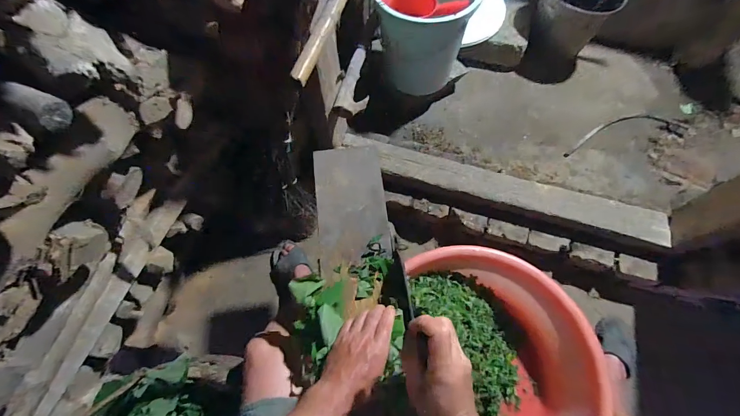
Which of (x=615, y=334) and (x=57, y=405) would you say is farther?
(x=615, y=334)

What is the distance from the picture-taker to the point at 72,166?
1.544 feet

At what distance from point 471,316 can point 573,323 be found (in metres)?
0.249

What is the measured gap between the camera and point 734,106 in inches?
54.73

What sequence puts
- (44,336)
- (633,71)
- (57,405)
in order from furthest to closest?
(633,71) → (57,405) → (44,336)

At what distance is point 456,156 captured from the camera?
3.746 ft

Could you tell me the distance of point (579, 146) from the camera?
4.138ft

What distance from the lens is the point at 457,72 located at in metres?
1.283

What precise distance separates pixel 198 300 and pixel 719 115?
2.112m

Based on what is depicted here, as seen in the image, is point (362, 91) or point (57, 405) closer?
point (57, 405)

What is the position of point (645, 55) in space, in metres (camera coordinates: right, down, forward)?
(1.198, -0.666, 1.467)

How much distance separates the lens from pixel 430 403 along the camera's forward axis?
369mm

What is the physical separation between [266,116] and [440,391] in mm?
678

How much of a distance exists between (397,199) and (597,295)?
0.684 m

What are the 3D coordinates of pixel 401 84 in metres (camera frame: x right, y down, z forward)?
(0.110, -0.431, 1.174)

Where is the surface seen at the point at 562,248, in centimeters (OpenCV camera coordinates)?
(57.5, 12.0, 100.4)

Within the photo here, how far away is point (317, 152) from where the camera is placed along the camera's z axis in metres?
0.686

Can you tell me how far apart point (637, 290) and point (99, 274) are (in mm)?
1367

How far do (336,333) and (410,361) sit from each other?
0.162 m

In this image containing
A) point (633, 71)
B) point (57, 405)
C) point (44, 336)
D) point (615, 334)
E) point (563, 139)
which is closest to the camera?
point (44, 336)

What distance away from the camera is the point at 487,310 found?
3.000 feet

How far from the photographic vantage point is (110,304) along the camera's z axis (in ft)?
2.251

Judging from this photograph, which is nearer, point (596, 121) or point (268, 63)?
point (268, 63)
